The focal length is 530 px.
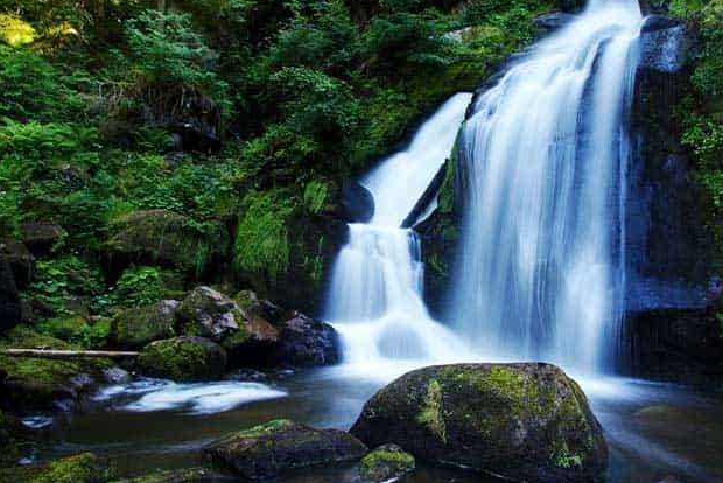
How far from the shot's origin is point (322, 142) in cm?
1105

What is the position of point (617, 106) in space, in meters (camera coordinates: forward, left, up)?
(8.90, -4.45, 2.32)

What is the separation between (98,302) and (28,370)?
2710 mm

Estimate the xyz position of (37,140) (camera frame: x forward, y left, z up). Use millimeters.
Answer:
(12179, 6540, 2018)

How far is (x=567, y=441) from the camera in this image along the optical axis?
4023mm

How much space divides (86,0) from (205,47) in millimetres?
4239

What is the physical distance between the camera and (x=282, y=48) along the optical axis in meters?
14.5

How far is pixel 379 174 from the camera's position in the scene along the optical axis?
1233cm

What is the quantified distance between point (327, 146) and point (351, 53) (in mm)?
4519

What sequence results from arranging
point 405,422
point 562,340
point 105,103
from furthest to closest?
point 105,103, point 562,340, point 405,422

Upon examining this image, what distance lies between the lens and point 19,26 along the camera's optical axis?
1522cm

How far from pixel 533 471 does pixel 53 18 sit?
1695 cm

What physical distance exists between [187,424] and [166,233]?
5.30m

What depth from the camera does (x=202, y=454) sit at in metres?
4.70

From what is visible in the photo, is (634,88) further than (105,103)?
No

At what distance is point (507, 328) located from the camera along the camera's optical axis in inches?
347

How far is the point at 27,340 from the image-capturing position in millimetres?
7289

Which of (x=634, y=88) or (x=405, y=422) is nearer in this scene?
(x=405, y=422)

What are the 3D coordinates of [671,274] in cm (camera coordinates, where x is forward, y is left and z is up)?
(754, -471, -50)

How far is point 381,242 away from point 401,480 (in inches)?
251

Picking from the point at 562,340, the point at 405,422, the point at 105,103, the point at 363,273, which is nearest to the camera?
the point at 405,422

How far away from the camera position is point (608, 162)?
8.68 m
